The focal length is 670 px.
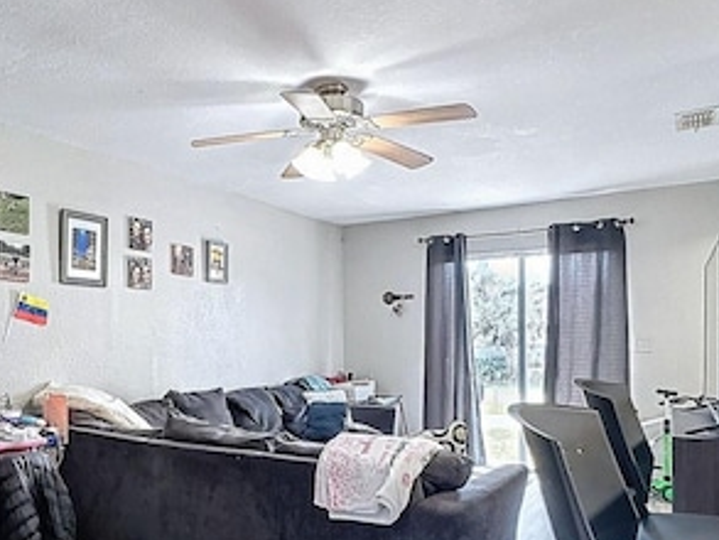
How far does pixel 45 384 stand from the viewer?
3.51 m

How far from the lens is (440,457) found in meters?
2.43

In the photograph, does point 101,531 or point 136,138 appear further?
point 136,138

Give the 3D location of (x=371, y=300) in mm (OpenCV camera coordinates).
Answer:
(58, 339, 7032)

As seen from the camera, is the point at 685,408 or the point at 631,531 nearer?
the point at 631,531

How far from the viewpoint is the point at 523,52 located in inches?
120

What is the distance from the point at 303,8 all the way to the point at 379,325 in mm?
4766

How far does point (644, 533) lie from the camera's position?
190cm

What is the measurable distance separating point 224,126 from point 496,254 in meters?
3.53

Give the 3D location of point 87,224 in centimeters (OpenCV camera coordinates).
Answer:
(-168, -28, 390)

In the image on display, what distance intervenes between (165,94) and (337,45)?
35.6 inches

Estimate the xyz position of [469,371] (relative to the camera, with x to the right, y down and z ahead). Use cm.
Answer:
(94, 97, 648)

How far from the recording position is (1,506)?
7.89 feet

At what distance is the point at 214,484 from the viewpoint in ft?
8.69

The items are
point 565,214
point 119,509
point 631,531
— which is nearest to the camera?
point 631,531

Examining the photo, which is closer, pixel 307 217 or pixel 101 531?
pixel 101 531

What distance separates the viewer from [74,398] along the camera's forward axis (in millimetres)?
3347

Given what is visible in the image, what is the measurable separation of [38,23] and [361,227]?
16.2 feet

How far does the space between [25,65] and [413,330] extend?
15.6 feet

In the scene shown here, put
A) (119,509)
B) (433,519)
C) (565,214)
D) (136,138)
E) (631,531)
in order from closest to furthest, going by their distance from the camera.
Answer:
(631,531) < (433,519) < (119,509) < (136,138) < (565,214)

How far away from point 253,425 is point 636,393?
126 inches

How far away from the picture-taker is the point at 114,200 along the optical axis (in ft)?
13.6

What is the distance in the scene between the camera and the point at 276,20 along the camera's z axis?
2528 mm
